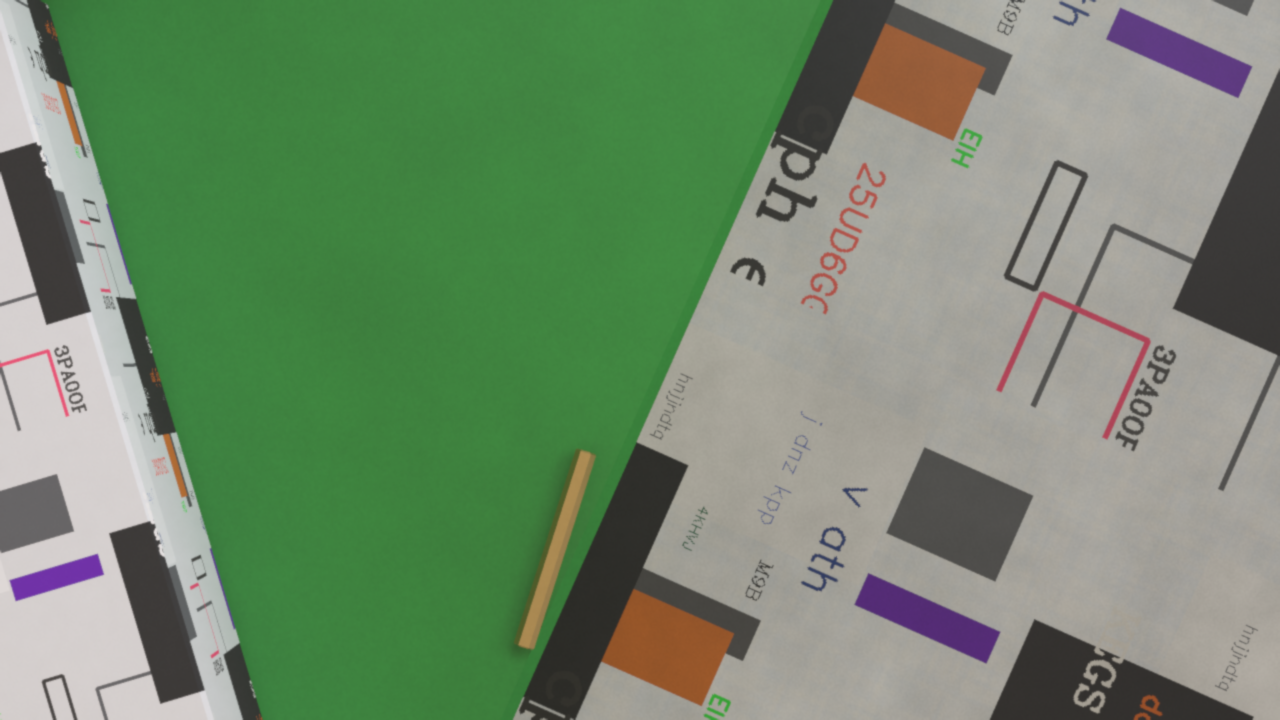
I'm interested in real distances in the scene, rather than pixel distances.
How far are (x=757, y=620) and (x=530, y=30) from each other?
2.421 ft

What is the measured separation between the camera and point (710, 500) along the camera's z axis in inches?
52.36

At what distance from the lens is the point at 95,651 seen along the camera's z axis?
55.4cm

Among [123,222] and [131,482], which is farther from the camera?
[123,222]

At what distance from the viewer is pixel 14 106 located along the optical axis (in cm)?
55.4

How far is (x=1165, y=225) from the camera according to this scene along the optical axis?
1.330 metres

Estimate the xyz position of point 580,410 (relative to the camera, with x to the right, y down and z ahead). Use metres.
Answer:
(-0.010, 0.009, 0.612)

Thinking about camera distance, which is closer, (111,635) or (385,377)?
(111,635)

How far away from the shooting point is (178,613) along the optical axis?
555mm

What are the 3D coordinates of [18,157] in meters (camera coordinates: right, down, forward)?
(-0.097, -0.032, 0.554)

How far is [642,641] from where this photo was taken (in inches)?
52.37

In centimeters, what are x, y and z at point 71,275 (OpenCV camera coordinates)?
(-8.9, -1.3, 55.4)

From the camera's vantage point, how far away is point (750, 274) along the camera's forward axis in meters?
1.330

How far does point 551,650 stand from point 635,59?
737mm

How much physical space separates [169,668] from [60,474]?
0.035 metres

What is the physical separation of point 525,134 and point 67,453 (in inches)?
4.12

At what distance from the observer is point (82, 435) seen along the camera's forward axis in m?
0.554

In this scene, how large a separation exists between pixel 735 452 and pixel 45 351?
0.787m

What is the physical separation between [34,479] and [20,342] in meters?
0.021

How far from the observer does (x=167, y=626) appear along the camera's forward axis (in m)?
0.554
